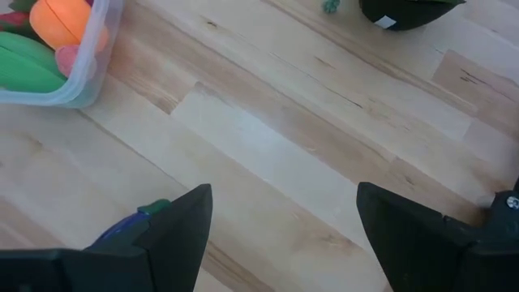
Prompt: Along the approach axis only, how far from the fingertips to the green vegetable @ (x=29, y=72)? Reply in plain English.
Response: Along where the gripper points, the separation between its tips and the green vegetable @ (x=29, y=72) is 11.7 cm.

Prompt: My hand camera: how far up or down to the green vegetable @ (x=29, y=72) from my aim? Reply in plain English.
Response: The vertical component of the green vegetable @ (x=29, y=72)'s offset from the gripper axis, in the wrist image, is 3.9 cm up.

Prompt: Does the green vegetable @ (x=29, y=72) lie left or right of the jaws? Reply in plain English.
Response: With the gripper as reference, the green vegetable @ (x=29, y=72) sits to the left.

